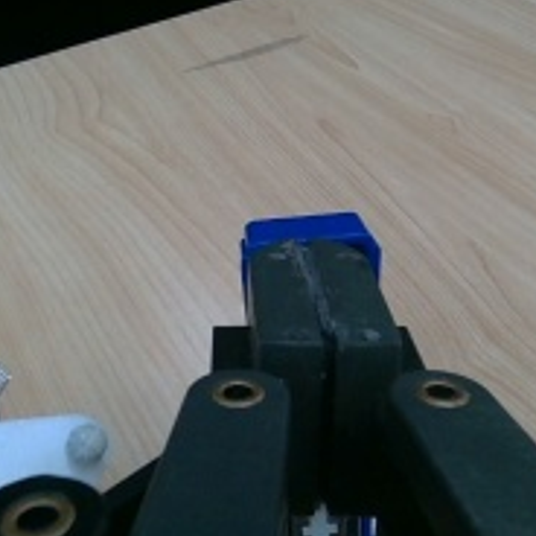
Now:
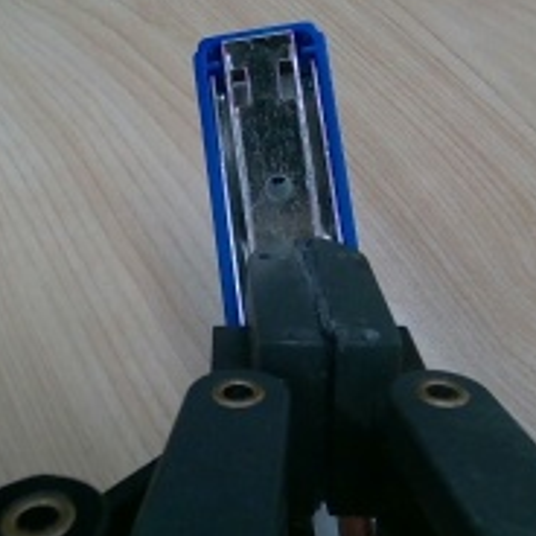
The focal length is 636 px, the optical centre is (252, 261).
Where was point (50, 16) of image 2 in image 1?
[81, 149]
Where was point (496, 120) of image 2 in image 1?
[426, 258]
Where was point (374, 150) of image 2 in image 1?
hidden
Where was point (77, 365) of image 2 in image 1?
[115, 433]
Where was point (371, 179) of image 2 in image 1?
hidden
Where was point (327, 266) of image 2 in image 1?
on the gripper
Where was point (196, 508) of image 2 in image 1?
on the gripper
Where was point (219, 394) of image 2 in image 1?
on the gripper
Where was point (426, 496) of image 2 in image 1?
on the gripper
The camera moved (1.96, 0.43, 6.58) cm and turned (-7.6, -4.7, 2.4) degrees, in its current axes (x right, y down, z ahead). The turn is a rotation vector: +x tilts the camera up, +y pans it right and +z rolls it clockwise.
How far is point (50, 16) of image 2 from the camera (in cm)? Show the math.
Match in image 1: (81, 149)
Lens distortion: small
With the camera's turn undone = (81, 149) rotated by (7.6, 4.7, -2.4) degrees = (125, 69)
Parallax in x = 125 - 50 = 75 px
Pixels from centre = 125 - 252 = -127 px
Depth = (focal length · move right - pixels from centre · move ahead) / parallax = (636 · 1.96 - (-127) · 6.58) / 75 = (1246.56 - (-835.66)) / 75 = 2082.22 / 75 = 27.8 cm
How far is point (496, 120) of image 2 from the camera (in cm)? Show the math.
Match in image 1: (426, 258)
Lens distortion: small
With the camera's turn undone = (426, 258) rotated by (7.6, 4.7, -2.4) degrees = (484, 163)
Parallax in y = 163 - 120 = 43 px
Pixels from centre = 163 - 261 = -98 px
Depth = (focal length · move down - pixels from centre · move ahead) / parallax = (636 · 0.43 - (-98) · 6.58) / 43 = (273.48 - (-644.84)) / 43 = 918.32 / 43 = 21.4 cm
